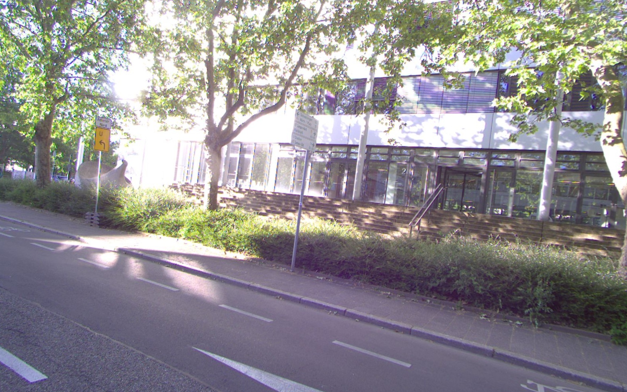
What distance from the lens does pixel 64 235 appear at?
10.8 meters

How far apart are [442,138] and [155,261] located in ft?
53.3

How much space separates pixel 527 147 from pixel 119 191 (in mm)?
17550

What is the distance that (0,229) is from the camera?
10.4 meters

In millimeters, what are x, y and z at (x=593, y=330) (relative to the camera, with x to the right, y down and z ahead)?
(4591, 2135, 6665)

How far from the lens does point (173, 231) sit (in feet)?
38.0

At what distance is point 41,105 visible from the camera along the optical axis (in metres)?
17.1

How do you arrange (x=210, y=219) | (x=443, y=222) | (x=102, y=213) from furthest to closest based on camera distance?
(x=443, y=222) → (x=102, y=213) → (x=210, y=219)

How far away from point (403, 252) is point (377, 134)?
14.0m

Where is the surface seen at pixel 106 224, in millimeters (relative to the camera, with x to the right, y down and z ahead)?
(-6847, 911, 12747)

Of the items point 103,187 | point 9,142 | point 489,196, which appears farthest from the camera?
point 9,142

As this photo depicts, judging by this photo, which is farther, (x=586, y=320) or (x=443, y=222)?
(x=443, y=222)

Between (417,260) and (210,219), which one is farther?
(210,219)

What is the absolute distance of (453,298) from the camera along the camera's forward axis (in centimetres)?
783

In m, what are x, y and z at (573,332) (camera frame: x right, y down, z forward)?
(4.27, 2.18, 6.67)

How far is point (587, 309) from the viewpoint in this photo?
22.2ft

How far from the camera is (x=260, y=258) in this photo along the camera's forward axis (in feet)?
33.0

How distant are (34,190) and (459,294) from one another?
16.9 m

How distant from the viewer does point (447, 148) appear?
2076cm

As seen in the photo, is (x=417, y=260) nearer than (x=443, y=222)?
Yes

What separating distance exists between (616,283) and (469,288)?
7.28 ft

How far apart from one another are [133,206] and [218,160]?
3.25m

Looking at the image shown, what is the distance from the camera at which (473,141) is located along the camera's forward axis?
1999 centimetres
